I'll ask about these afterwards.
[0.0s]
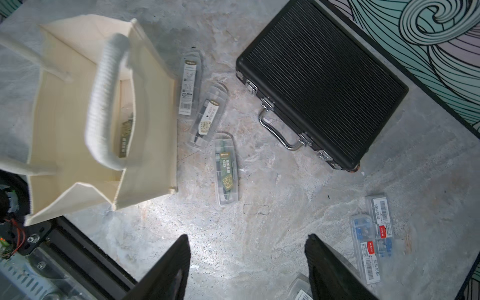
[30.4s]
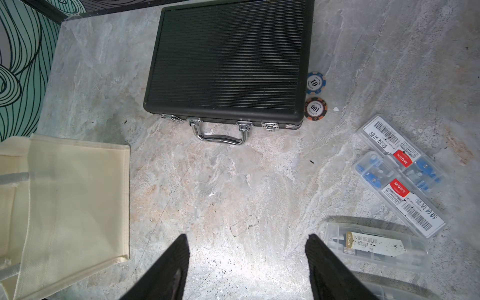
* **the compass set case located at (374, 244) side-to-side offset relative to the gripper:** right: 7.8 inches
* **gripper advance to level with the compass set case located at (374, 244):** 4.3 inches
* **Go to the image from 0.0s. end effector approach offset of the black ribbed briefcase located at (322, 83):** 11.8 inches
